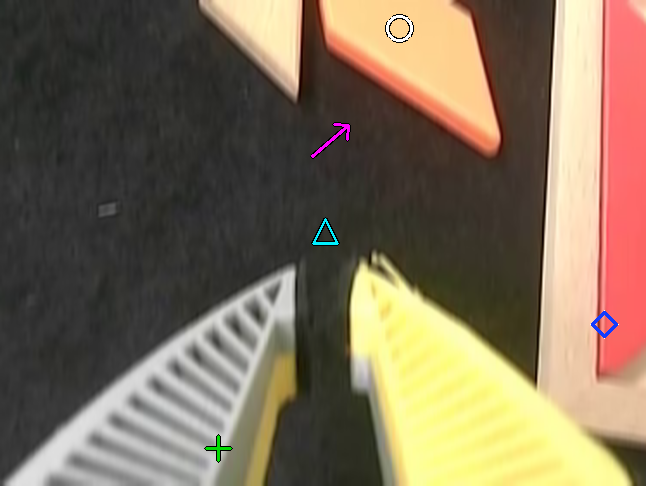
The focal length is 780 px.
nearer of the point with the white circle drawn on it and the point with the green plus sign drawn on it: The point with the green plus sign drawn on it.
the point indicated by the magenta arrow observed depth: 18.2 centimetres.
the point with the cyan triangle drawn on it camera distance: 17.4 centimetres.
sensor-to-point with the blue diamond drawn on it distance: 16.5 centimetres.
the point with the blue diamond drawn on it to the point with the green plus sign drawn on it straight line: 9.8 centimetres.
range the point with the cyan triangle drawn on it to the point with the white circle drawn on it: 5.1 centimetres.
